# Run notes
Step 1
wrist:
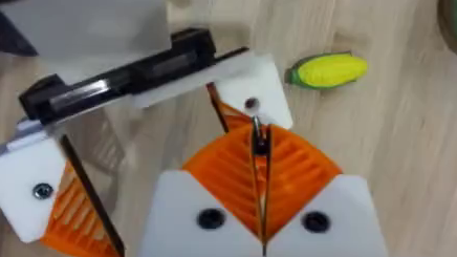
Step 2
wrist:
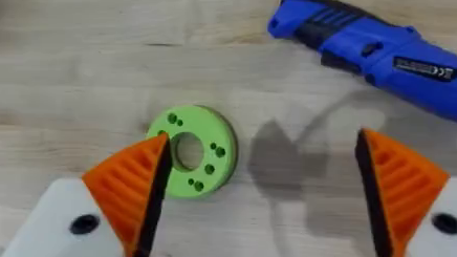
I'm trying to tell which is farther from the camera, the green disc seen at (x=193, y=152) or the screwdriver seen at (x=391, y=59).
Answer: green disc
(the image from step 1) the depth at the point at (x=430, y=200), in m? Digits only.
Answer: 0.498
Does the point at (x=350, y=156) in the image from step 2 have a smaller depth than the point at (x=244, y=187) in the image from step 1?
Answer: no
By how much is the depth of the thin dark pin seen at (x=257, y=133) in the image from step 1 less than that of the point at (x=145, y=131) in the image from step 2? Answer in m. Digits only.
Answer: 0.210
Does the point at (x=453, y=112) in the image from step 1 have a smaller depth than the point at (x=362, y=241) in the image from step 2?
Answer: no
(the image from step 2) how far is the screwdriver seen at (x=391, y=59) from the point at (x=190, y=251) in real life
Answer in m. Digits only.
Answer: 0.258
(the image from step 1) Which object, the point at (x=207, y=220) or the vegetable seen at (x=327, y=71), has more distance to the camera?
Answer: vegetable seen at (x=327, y=71)
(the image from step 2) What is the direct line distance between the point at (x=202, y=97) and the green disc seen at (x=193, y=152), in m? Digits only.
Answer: 0.055
